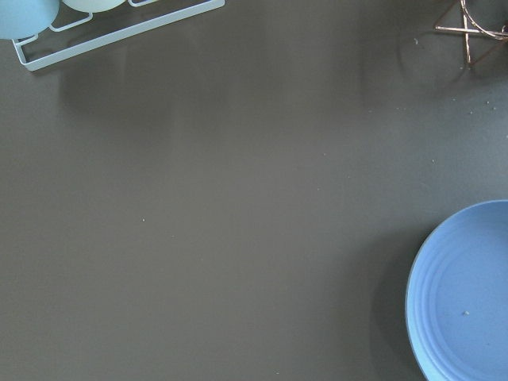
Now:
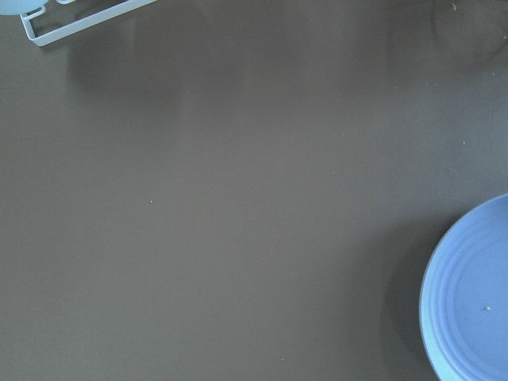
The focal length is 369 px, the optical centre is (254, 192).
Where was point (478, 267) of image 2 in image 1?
[454, 274]
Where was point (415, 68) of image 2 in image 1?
[386, 94]
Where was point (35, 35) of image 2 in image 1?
[26, 60]
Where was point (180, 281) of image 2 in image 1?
[171, 299]
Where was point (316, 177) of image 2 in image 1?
[301, 193]
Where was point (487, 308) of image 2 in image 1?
[466, 313]
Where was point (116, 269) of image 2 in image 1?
[105, 289]
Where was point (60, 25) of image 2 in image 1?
[52, 51]
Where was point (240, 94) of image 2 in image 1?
[228, 116]
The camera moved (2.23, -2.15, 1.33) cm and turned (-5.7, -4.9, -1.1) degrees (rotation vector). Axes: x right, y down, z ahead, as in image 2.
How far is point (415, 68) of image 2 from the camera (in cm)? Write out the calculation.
In image 1: (386, 94)
Lens distortion: small
Without the rotation = (386, 94) rotated by (5.7, 4.9, 1.1) degrees = (430, 52)
Disparity in y = 52 − 68 = -16 px
Pixels from centre = 52 − 192 = -140 px
Depth = (focal length × move down − pixels from centre × move ahead) ÷ disparity = (369 × (-2.15) − (-140) × 1.33) ÷ (-16) = (-793.35 − (-186.2)) ÷ (-16) = -607.15 ÷ (-16) = 37.9 cm
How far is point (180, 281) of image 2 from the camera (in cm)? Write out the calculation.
In image 1: (171, 299)
Lens distortion: small
Without the rotation = (171, 299) rotated by (5.7, 4.9, 1.1) degrees = (204, 258)
Disparity in x = 204 − 180 = 24 px
Pixels from centre = 204 − 254 = -50 px
Depth = (focal length × move right − pixels from centre × move ahead) ÷ disparity = (369 × 2.23 − (-50) × 1.33) ÷ 24 = (822.87 − (-66.5)) ÷ 24 = 889.37 ÷ 24 = 37.1 cm
